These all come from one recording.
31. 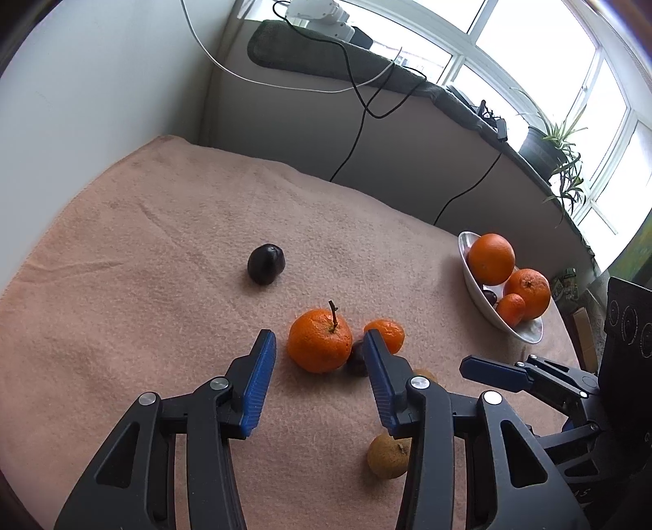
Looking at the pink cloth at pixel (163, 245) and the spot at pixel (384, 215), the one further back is the spot at pixel (384, 215).
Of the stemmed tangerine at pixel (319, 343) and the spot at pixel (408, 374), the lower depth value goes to the spot at pixel (408, 374).
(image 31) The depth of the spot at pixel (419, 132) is 37 cm.
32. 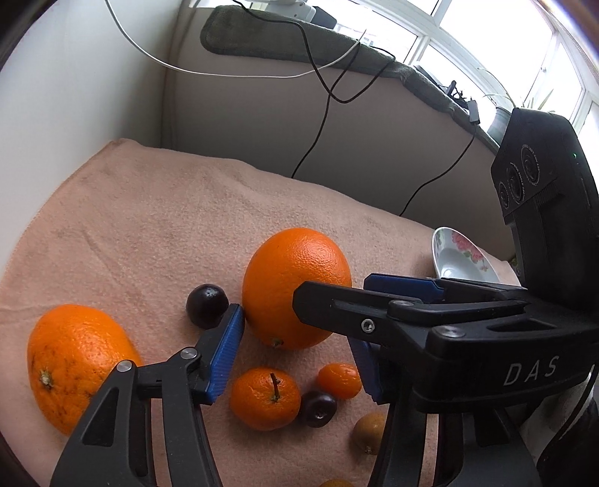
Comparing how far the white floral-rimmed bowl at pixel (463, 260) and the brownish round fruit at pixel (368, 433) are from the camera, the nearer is the brownish round fruit.
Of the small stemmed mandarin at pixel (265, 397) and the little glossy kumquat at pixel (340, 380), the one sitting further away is the little glossy kumquat.
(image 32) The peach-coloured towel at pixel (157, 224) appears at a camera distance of 16 cm.
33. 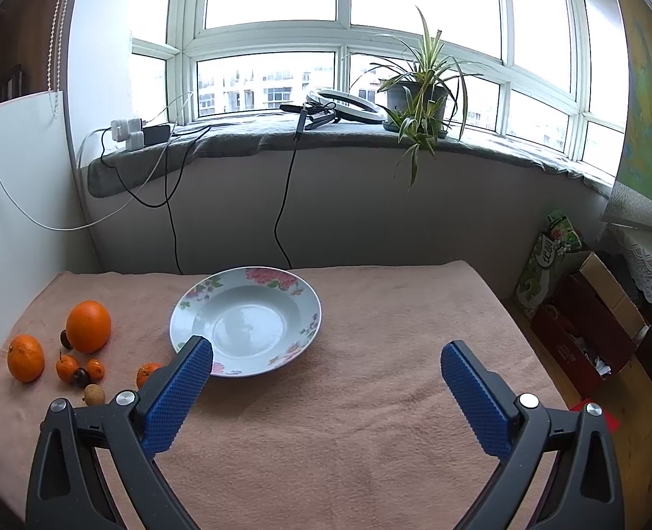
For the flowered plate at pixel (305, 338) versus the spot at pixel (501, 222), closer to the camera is the flowered plate at pixel (305, 338).
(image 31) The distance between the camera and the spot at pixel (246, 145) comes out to 40 cm.
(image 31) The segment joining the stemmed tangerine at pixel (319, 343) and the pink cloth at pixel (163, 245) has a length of 13 cm.
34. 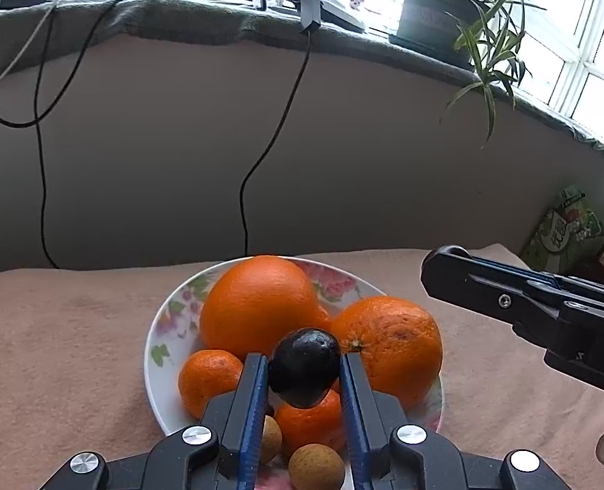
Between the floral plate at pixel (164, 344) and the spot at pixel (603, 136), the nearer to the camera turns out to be the floral plate at pixel (164, 344).
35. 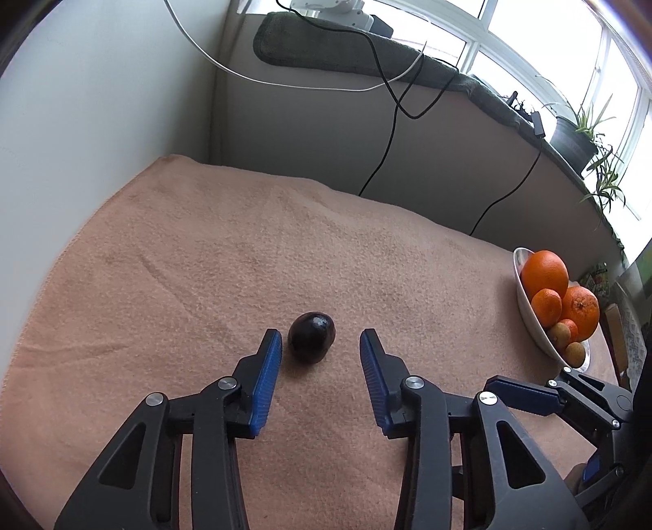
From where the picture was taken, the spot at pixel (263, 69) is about 26 cm away.
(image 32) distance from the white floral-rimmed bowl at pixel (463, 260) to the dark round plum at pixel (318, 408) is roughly 28 cm
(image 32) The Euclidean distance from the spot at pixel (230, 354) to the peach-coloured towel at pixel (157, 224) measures 13 cm.
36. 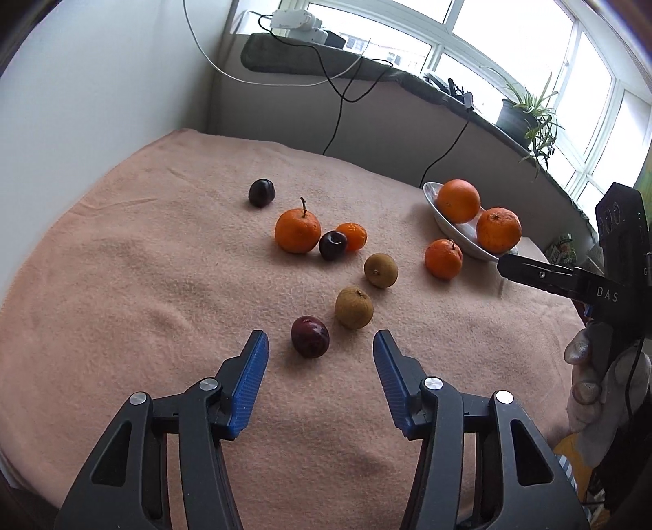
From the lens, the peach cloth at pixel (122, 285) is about 13 cm away.
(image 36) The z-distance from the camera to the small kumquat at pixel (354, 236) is 21 cm.
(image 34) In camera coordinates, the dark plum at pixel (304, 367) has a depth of 11 cm.
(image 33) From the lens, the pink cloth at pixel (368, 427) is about 22 cm away.
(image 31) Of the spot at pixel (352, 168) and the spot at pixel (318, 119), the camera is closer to the spot at pixel (318, 119).
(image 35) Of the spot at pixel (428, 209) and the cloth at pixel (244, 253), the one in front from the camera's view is the cloth at pixel (244, 253).
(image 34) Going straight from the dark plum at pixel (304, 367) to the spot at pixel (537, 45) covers 196 cm.
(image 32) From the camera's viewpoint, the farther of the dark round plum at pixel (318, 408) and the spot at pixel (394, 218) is the spot at pixel (394, 218).
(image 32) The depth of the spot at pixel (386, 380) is 6 cm.
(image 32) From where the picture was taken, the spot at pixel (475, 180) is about 39 cm away.
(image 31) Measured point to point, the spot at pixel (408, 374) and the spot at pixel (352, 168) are 40 cm apart.
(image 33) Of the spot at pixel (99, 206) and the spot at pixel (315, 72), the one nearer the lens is the spot at pixel (99, 206).
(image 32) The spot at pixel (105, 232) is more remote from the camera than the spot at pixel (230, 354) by 5 cm.
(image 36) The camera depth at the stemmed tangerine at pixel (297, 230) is 19 cm.
